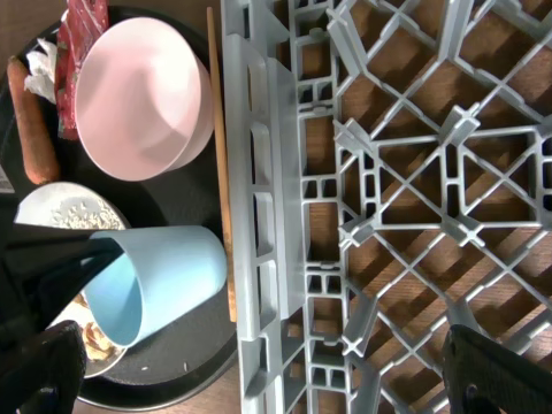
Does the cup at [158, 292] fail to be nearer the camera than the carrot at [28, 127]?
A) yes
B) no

B)

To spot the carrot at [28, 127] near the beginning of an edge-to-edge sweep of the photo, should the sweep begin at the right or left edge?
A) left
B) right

A)

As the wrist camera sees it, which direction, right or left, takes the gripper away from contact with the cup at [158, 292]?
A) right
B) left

A)

